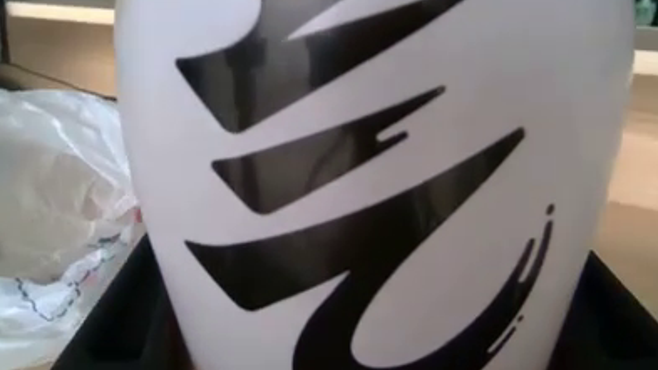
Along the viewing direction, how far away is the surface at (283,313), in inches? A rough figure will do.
Approximately 3 inches.
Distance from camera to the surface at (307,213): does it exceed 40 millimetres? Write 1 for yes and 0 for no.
1
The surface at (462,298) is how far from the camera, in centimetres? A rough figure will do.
Approximately 7 centimetres.
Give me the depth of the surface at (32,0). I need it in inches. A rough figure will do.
Approximately 31 inches.
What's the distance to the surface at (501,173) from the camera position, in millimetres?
Approximately 63 millimetres.
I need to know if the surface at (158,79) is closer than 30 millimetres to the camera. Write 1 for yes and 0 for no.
0
